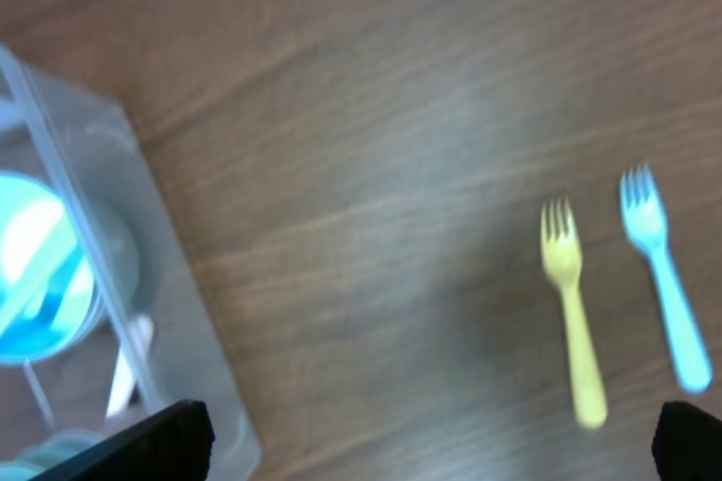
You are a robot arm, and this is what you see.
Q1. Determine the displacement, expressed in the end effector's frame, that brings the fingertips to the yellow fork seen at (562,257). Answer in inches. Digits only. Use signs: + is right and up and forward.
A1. 3.6, -2.4, 8.6

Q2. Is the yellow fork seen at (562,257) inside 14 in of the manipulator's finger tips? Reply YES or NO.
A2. YES

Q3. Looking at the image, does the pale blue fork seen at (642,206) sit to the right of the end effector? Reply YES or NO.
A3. YES

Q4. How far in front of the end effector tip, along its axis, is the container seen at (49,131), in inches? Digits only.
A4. 7.3

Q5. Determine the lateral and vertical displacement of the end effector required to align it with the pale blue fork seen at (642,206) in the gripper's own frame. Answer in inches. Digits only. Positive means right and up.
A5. 5.7, -1.1

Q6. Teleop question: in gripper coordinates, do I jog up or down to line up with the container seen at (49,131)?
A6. up

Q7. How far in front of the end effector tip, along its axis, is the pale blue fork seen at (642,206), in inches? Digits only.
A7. 9.0

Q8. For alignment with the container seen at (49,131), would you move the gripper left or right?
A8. left

